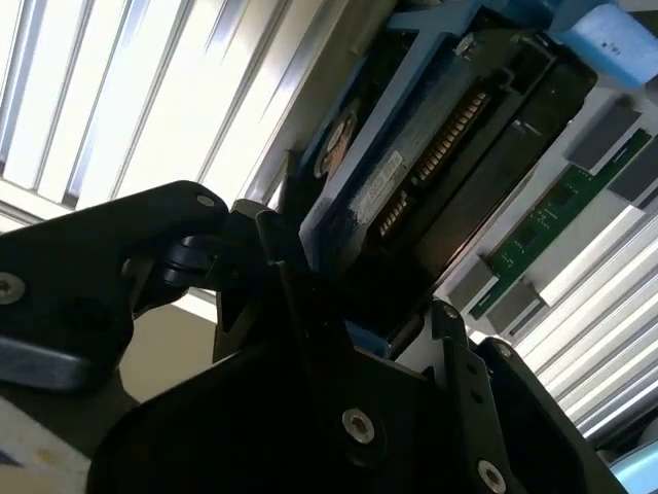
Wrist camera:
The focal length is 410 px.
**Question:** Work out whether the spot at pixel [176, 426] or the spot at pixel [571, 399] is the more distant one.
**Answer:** The spot at pixel [571, 399]

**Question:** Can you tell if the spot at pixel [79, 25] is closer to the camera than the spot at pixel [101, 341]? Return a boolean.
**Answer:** False

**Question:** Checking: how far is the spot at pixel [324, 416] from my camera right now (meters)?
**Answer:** 0.064 meters

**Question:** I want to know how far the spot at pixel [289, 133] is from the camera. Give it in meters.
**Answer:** 0.221 meters

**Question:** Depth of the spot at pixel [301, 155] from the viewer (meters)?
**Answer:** 0.224 meters

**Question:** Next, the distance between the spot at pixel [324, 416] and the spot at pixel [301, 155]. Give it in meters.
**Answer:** 0.177 meters

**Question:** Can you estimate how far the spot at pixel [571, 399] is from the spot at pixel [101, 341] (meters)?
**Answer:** 0.392 meters

